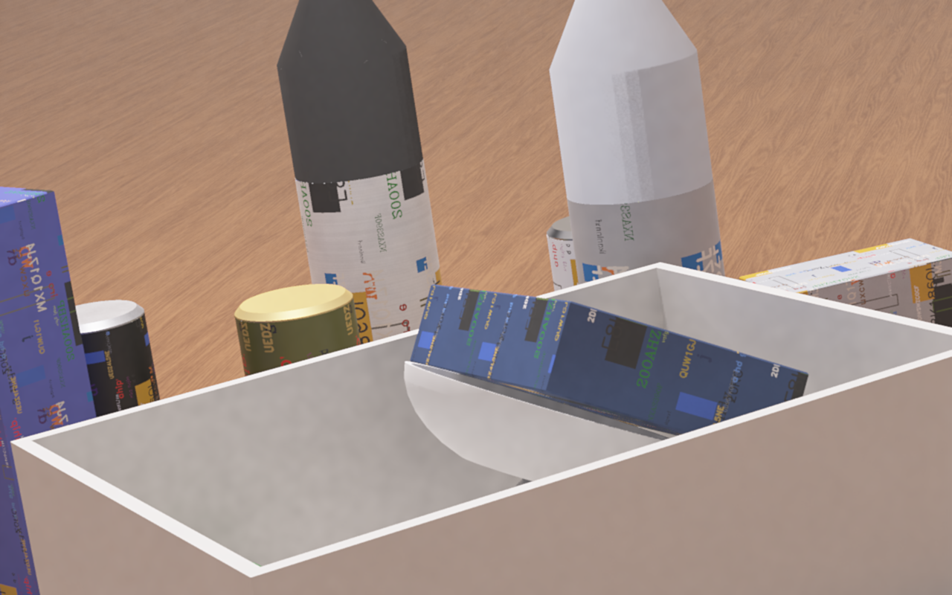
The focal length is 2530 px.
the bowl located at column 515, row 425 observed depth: 116cm
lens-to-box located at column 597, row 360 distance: 117cm
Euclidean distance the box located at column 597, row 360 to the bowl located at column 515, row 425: 5cm
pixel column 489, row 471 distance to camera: 142cm
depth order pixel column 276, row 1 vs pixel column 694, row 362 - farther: pixel column 276, row 1
